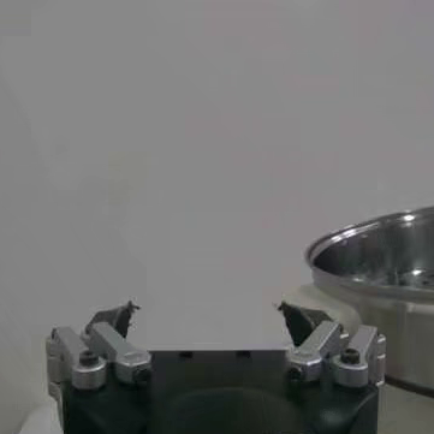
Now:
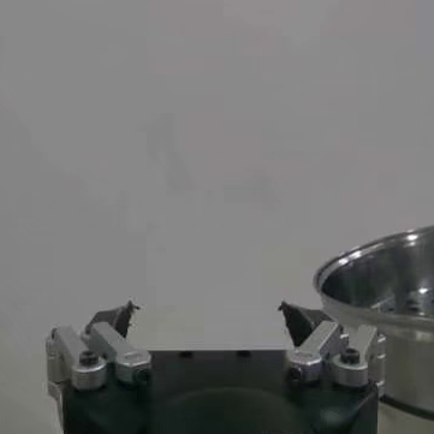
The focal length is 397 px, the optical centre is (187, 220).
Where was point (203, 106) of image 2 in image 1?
[202, 77]
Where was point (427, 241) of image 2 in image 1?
[424, 221]
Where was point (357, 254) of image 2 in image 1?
[351, 232]
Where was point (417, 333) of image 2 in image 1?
[409, 305]
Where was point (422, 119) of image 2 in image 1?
[425, 102]
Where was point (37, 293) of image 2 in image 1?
[24, 263]
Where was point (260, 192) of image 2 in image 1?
[255, 170]
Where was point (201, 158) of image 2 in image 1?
[197, 131]
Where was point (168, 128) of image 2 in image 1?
[165, 98]
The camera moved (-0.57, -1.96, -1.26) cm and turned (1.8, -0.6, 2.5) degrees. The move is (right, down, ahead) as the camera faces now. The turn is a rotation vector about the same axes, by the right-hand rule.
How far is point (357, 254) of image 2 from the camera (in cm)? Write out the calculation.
Same point in image 1: (351, 232)
Lens distortion: small
Corrected for the turn = (351, 232) rotated by (-1.8, 0.6, -2.5) degrees = (357, 237)
Disparity in y = 237 - 254 = -17 px
Pixels from centre = 237 - 220 = 17 px
Depth = (focal length × move down - pixels from centre × move ahead) / disparity = (397 × (-1.96) - 17 × (-1.26)) / (-17) = (-778.12 - (-21.42)) / (-17) = -756.7 / (-17) = 44.5 cm
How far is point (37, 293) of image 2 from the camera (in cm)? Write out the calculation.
Same point in image 1: (24, 263)
Lens distortion: small
Corrected for the turn = (24, 263) rotated by (-1.8, 0.6, -2.5) degrees = (30, 282)
Disparity in y = 282 - 293 = -11 px
Pixels from centre = 282 - 220 = 62 px
Depth = (focal length × move down - pixels from centre × move ahead) / disparity = (397 × (-1.96) - 62 × (-1.26)) / (-11) = (-778.12 - (-78.12)) / (-11) = -700 / (-11) = 63.6 cm
